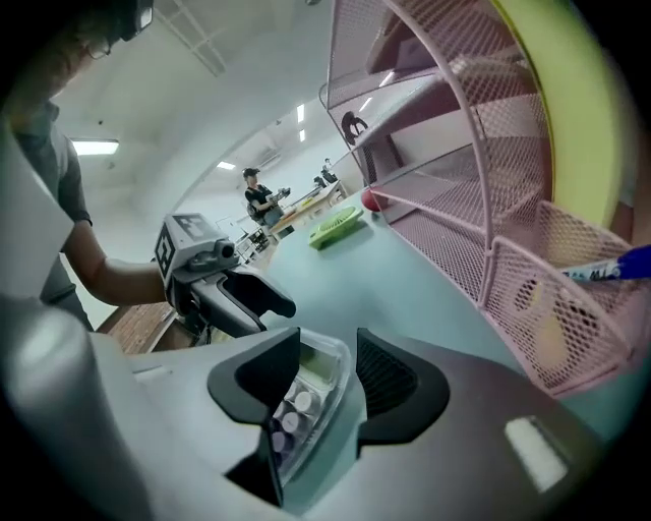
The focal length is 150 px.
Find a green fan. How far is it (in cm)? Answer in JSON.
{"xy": [340, 225], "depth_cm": 36.7}
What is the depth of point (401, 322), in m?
0.140
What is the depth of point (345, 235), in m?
0.389
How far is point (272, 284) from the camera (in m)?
0.203
